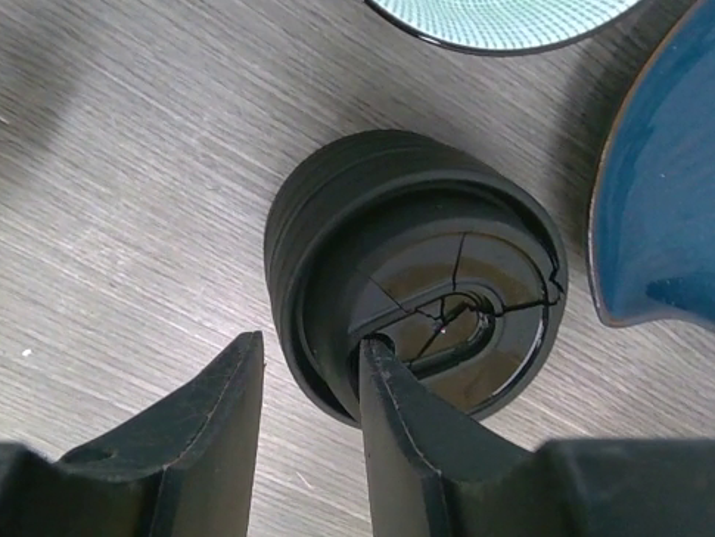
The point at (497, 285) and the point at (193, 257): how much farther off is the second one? 2.2 inches
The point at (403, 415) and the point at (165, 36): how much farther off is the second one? 3.9 inches
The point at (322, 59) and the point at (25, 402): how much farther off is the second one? 1.2 inches
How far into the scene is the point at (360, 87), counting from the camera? 8.1 inches
